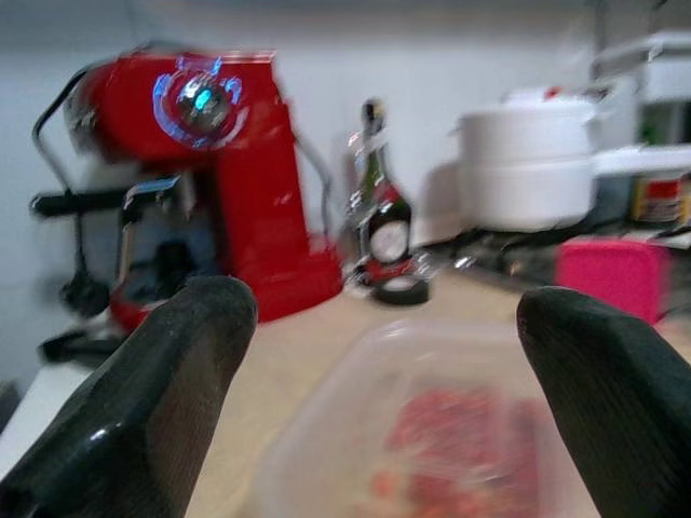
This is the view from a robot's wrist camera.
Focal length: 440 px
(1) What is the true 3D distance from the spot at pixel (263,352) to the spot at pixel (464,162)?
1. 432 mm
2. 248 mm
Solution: 1
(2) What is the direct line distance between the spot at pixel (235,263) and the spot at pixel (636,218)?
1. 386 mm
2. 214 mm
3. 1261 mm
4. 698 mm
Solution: 4
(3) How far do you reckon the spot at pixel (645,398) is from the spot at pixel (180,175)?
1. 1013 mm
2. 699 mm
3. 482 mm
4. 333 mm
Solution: 3
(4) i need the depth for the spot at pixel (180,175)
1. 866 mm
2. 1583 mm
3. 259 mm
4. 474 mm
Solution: 4
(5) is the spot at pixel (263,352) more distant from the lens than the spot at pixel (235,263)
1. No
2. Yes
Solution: 1
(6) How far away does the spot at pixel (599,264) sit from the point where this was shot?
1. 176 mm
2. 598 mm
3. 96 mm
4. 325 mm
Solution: 4
